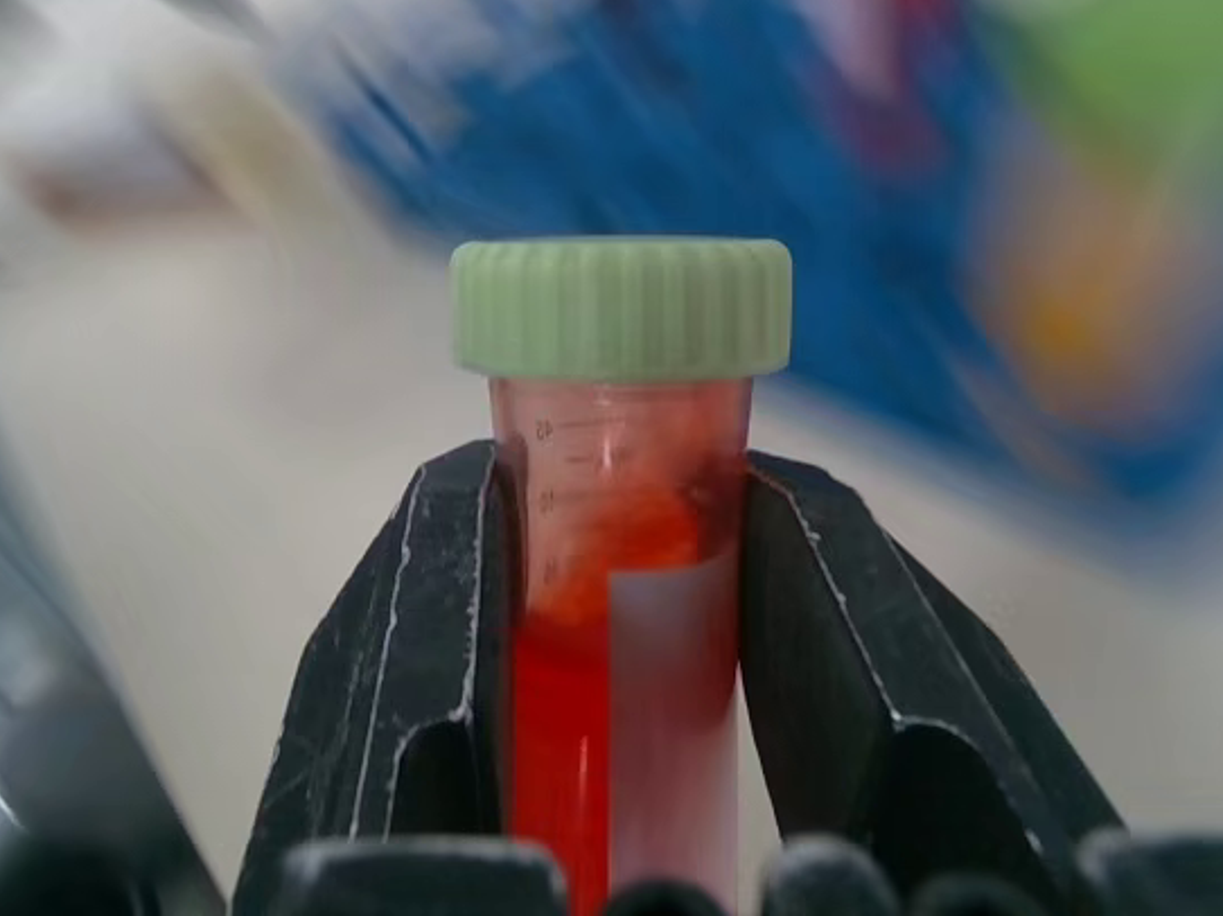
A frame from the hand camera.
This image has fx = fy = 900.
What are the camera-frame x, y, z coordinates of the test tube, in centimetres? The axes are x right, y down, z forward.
0.6, -0.2, 7.5
